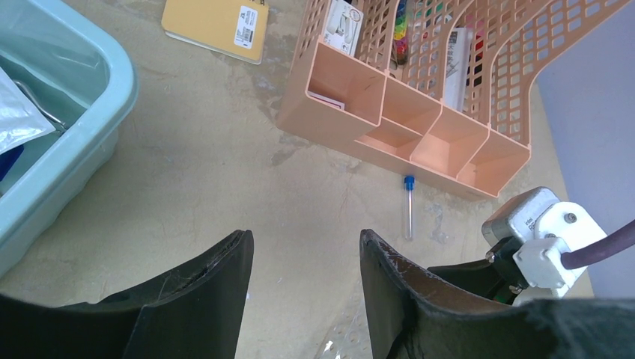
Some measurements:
**If you sort the test tube and the orange notepad by negative x ascending, which is at index 0, the test tube or the orange notepad?
a) the orange notepad b) the test tube**
b) the test tube

**If the image were flipped only top to bottom, which side of the test tube would the orange notepad be on, left or right?
a) right b) left**
b) left

**Suppose you tipped the photo onto its side so its top edge faced right. Which of the test tube or the orange notepad would sit nearer the left edge?
a) the orange notepad b) the test tube**
b) the test tube

**A card covers exactly one half of the image, right or left. Which half must it be if the part of the teal bin near column 62, row 56 is showing?
a) right b) left**
a) right

**Where should a text box go to avoid covering the teal bin near column 62, row 56, left or right?
a) right b) left**
a) right

